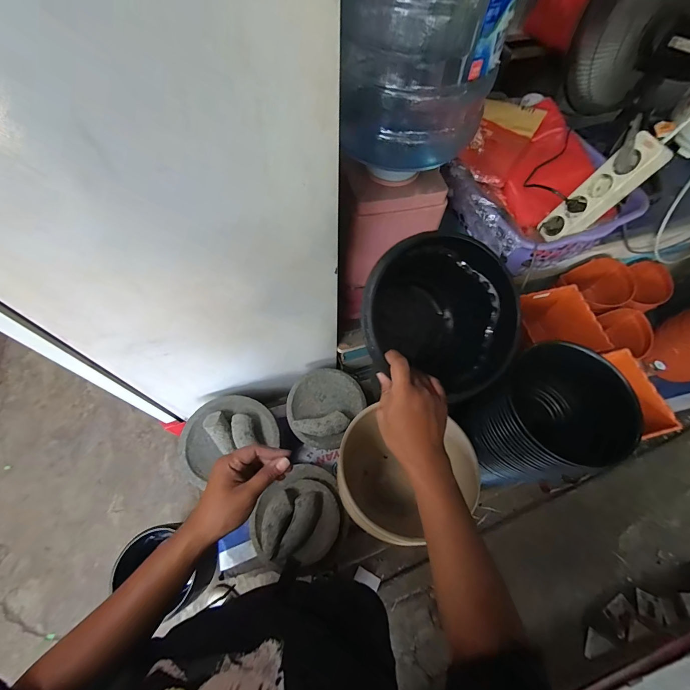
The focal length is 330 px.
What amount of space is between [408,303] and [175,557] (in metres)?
0.51

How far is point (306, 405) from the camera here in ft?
2.87

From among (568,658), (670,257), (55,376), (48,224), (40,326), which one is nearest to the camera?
(48,224)

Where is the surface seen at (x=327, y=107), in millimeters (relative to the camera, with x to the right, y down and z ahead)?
(-19, -260, 358)

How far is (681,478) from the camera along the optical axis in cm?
134.5

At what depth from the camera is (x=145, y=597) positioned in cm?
34.6

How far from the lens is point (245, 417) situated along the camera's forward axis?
80.7cm

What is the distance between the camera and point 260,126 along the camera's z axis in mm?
360

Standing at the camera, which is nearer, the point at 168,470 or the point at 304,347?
the point at 304,347

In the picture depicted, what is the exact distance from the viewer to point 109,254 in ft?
1.47

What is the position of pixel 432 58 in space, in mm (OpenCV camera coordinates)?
(118, -385, 439)

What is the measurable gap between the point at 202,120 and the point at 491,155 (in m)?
0.63

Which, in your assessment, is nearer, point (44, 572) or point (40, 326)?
point (40, 326)

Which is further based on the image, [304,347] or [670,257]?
[670,257]

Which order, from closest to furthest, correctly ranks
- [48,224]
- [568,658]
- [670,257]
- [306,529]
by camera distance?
[48,224], [306,529], [670,257], [568,658]

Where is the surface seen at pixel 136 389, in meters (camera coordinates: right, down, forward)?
(-0.474, 0.102, 0.742)

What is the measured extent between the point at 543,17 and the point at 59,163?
1.98m

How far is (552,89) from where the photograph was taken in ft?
4.81

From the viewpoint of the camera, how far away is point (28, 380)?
54.58 inches

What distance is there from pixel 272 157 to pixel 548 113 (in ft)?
2.38

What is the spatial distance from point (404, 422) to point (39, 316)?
541 mm

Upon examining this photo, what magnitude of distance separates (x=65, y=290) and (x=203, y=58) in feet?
1.20

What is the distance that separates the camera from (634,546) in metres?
1.26
